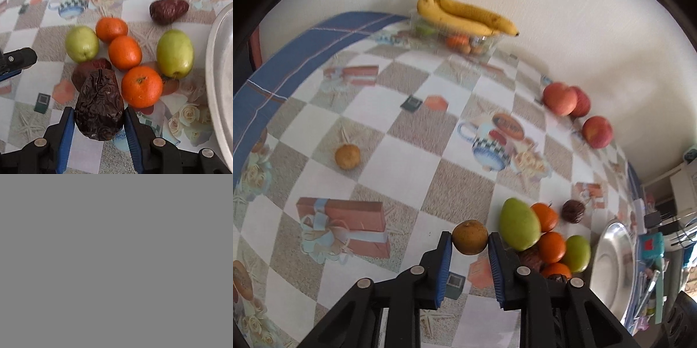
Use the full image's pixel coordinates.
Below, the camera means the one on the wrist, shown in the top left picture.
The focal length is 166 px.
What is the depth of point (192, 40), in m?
0.17
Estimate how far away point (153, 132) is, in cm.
8.7
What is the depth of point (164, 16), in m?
0.17
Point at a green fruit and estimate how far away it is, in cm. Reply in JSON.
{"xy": [82, 44], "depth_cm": 17.1}
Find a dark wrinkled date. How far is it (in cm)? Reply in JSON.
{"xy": [100, 108], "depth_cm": 11.1}
